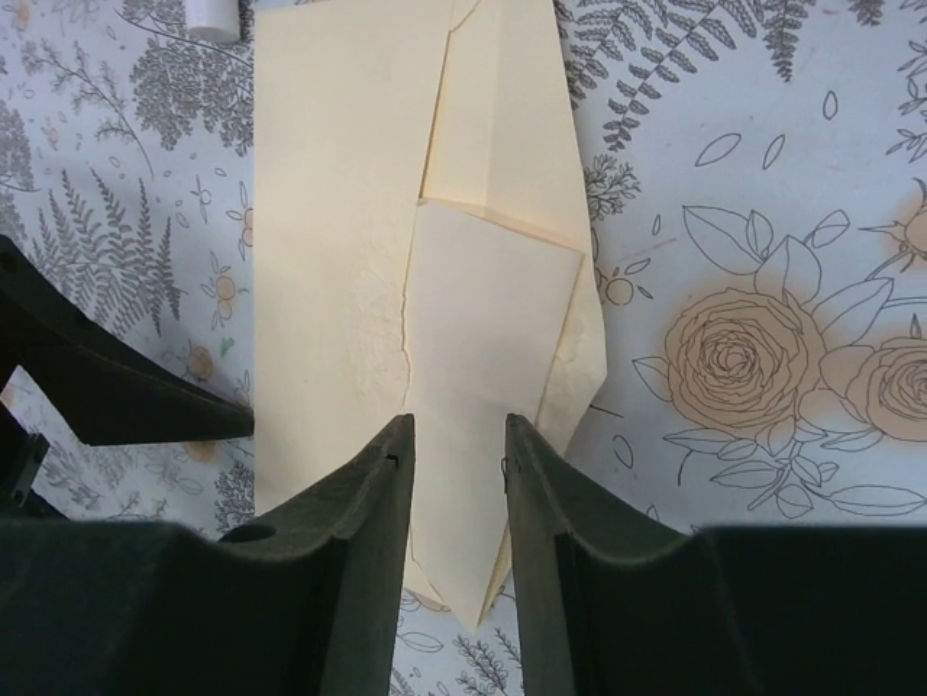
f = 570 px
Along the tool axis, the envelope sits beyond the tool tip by 11.1 centimetres.
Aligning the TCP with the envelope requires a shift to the left.
